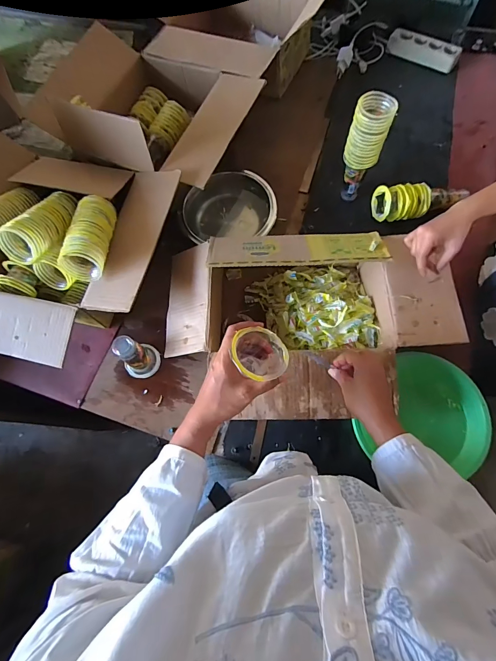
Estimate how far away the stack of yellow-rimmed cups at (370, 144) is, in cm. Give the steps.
Opposite edges: (385, 92), (342, 199)
Physical span ≈ 25.2 cm
Span in pixels = √((385 - 342)² + (199 - 92)²) = 115 px
Focal length ≈ 330 px
Depth = focal length × physical span / span in pixels = 330 × 25.2 / 115 = 72.3 cm
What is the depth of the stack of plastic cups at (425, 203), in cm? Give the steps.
Opposite edges: (370, 203), (468, 196)
Physical span ≈ 23.0 cm
Span in pixels = √((468 - 370)² + (203 - 196)²) = 98 px
Depth = focal length × physical span / span in pixels = 330 × 23.0 / 98 = 77.4 cm
